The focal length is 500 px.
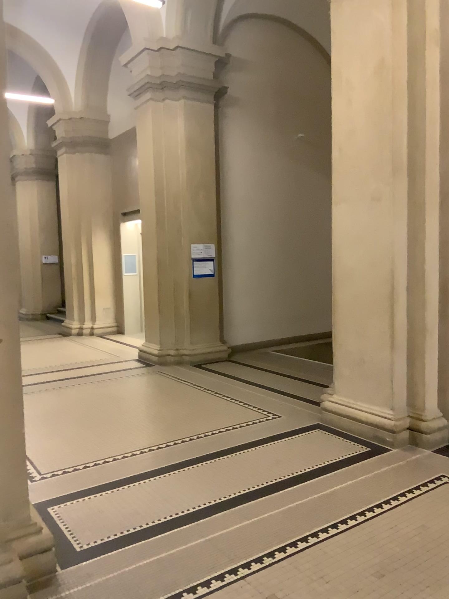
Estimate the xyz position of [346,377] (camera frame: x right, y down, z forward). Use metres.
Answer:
(1.12, 0.76, 4.54)

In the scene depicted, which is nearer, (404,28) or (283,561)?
(283,561)

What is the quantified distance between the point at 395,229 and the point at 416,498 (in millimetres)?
2065

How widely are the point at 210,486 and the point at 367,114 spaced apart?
3178 mm

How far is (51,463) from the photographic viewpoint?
3.80 metres

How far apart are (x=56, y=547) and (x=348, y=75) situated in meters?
4.14

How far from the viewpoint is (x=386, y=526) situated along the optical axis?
9.29ft

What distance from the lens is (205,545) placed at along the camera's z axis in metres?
2.69

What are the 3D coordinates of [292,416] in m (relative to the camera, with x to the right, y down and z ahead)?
(0.66, 1.18, 4.77)

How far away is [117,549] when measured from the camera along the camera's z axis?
8.77ft

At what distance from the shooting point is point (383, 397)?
4.25m

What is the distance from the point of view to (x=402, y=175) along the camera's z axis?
405 centimetres

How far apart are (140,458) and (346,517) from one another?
1.66m

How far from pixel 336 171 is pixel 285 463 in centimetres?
254

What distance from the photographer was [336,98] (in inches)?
174

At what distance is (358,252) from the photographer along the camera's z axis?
4328mm

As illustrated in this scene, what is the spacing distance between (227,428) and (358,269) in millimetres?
1837

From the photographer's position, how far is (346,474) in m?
3.51

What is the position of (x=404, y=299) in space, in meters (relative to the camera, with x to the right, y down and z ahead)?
(1.50, 0.05, 4.14)
